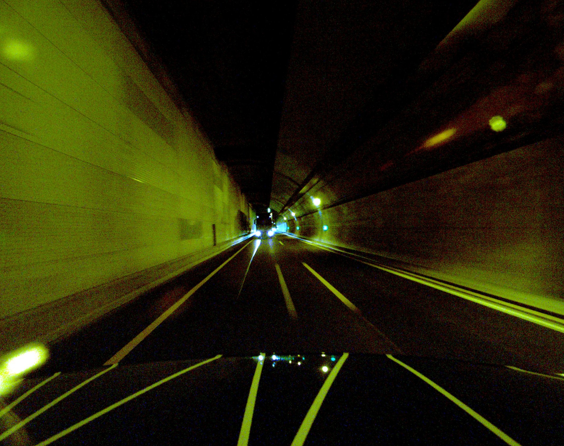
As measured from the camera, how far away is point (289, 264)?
11189 millimetres

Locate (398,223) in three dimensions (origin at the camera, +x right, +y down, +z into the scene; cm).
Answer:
(481, 5, 1067)

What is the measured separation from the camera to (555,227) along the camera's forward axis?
5.16m

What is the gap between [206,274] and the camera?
8983 millimetres

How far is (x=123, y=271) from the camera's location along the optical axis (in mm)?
6180

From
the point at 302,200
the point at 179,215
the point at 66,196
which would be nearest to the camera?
the point at 66,196

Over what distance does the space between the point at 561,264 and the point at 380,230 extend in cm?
737

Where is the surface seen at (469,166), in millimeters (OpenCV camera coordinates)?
(4774, -1443, 6760)

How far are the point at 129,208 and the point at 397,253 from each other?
32.7 feet

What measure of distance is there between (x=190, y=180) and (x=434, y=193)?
34.9 feet

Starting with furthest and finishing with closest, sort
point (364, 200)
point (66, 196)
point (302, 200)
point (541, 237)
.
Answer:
point (302, 200), point (364, 200), point (541, 237), point (66, 196)

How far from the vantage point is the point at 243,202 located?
41568 millimetres

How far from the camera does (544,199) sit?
5.31m

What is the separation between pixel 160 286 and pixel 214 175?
1374 cm

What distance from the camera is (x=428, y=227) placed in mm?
8807

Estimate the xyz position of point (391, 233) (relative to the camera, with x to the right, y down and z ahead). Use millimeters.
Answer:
(4771, 482, 11258)

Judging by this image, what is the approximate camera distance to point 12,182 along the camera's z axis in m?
3.47

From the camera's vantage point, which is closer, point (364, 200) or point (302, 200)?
point (364, 200)

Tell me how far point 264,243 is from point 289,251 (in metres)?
9.04

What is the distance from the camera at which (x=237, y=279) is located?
26.2 ft

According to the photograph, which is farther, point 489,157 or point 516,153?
point 489,157

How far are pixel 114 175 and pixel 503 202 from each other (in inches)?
373

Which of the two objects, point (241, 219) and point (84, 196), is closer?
point (84, 196)
